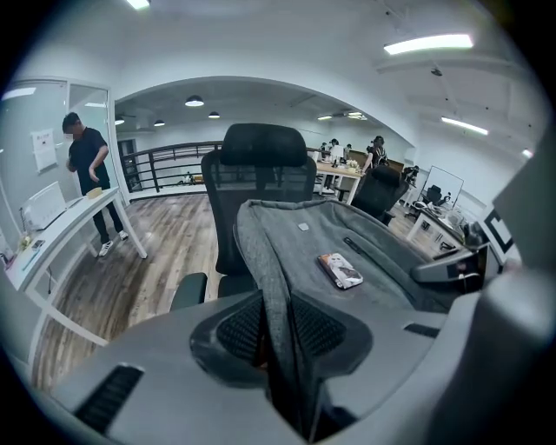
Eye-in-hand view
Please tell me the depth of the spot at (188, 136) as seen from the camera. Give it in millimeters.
That's 3496 mm.

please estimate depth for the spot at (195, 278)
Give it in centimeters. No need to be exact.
It's roughly 34 cm from the lens.

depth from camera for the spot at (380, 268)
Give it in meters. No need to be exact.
I'd say 0.17 m.

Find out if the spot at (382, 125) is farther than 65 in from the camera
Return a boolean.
True

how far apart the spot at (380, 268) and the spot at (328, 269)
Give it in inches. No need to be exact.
About 4 in.

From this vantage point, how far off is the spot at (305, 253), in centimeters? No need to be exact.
Maybe 17 cm.

